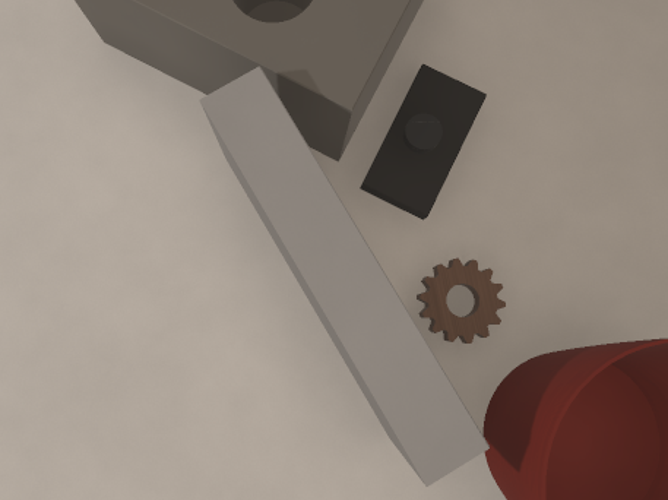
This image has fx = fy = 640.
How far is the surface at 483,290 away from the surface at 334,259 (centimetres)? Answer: 10.6
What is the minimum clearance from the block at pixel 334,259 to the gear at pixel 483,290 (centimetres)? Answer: 1.6
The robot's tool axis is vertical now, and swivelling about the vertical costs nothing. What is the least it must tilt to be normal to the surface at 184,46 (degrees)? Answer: 90
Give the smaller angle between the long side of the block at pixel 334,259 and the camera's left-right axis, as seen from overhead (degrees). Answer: 59
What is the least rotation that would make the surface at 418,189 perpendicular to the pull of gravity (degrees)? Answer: 0
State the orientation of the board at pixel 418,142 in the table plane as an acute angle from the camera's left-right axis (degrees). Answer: 64
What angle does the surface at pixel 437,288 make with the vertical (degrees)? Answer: 89
